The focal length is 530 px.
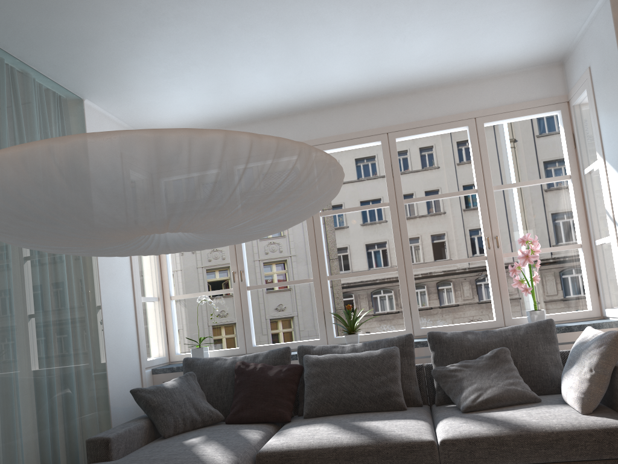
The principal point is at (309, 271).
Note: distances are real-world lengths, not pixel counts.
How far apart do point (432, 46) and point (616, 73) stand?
1137 mm

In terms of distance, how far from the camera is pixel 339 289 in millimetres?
59966

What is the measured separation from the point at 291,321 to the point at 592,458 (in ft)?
194

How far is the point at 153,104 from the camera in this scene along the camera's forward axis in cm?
400

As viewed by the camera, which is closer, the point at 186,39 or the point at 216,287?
the point at 186,39

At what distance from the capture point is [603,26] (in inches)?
130

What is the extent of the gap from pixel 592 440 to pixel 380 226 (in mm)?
57819

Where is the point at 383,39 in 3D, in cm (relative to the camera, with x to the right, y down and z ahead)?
(48, -149, 343)

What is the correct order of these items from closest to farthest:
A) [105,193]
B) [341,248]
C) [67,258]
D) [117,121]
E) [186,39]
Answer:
[105,193], [186,39], [67,258], [117,121], [341,248]

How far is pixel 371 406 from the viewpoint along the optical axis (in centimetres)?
335

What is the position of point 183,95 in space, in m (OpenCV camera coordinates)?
(-0.92, -1.29, 3.91)

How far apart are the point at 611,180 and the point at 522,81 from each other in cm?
115

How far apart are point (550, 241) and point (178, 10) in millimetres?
52445

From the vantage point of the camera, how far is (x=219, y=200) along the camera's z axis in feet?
5.49

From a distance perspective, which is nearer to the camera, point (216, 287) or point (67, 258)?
point (67, 258)

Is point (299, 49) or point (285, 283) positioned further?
point (285, 283)

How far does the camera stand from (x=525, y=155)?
51019 millimetres

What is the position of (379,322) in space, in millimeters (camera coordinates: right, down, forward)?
(7787, 5547, 59107)

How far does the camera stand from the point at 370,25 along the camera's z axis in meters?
3.23

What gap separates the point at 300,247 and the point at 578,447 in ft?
195

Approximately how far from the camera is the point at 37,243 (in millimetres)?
1922

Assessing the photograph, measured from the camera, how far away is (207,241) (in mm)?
2261

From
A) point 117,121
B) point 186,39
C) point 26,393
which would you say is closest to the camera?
point 26,393
